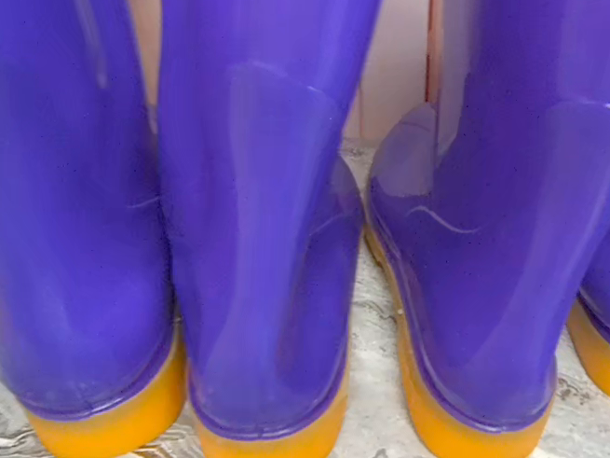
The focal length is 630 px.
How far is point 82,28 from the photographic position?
0.640ft

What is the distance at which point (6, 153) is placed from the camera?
186 mm

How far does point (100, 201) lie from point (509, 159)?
0.421 ft

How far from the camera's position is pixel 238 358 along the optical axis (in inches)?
7.91

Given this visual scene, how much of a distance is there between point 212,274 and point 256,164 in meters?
0.047

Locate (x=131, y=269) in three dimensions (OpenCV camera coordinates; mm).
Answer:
(-56, 13, 234)

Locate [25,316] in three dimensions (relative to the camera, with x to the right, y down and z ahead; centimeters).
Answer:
(-8.2, 2.6, 21.8)

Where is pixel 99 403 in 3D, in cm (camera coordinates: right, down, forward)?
(-6.7, 5.7, 23.8)

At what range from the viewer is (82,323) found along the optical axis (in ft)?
0.731

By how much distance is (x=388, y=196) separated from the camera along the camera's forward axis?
0.319m

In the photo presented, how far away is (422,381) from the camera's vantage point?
0.233 m

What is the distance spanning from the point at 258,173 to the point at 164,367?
0.108m

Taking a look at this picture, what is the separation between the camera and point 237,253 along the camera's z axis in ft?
0.620

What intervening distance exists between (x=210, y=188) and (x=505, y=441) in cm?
13.0

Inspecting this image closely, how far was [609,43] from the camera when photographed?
0.127 m

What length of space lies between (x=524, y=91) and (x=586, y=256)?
0.048 metres

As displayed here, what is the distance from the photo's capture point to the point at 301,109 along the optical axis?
15.8 cm

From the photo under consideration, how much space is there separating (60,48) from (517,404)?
0.549 feet
